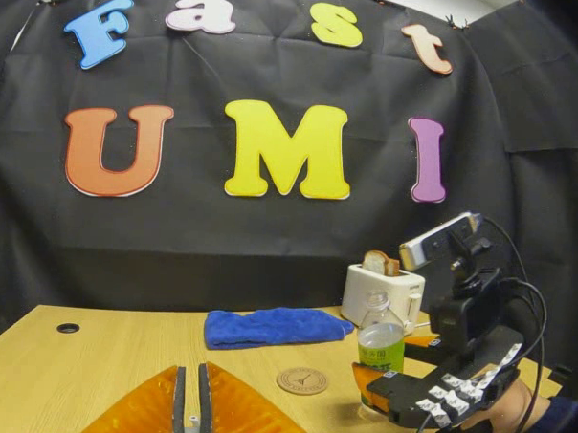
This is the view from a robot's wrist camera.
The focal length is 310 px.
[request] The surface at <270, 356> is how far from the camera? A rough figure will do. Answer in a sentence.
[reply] Measured from the camera, the surface at <270, 356> is 517 millimetres away.
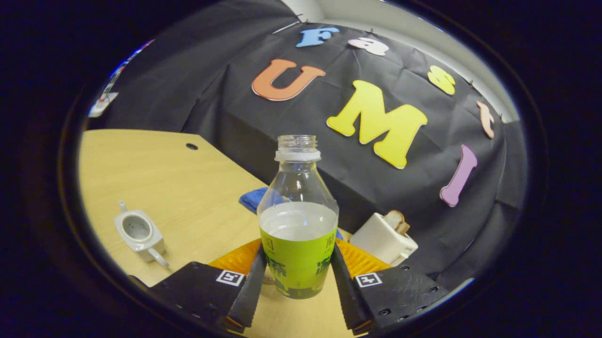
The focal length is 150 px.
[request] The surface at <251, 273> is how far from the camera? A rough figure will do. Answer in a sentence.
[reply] Measured from the camera, the surface at <251, 273> is 79 millimetres away.
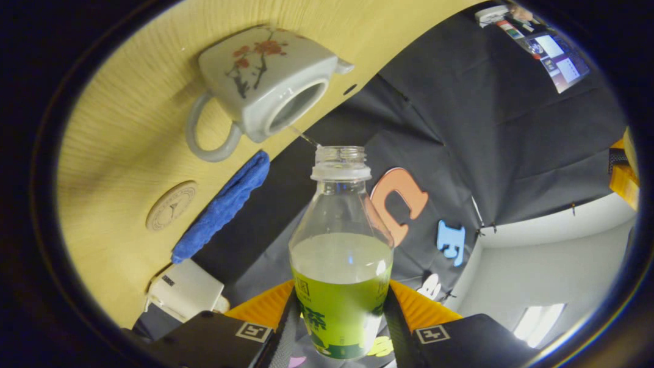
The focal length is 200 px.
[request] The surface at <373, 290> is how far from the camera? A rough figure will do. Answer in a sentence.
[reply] Measured from the camera, the surface at <373, 290> is 89 millimetres away.
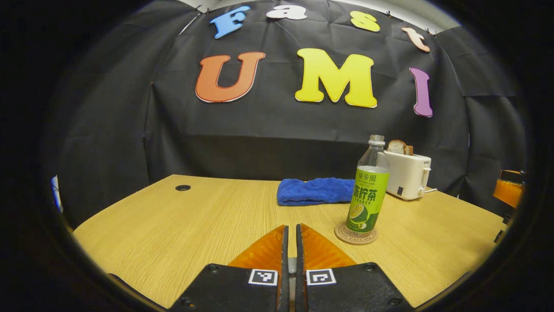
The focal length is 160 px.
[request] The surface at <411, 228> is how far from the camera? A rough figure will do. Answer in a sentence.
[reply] Measured from the camera, the surface at <411, 228> is 215 millimetres away.
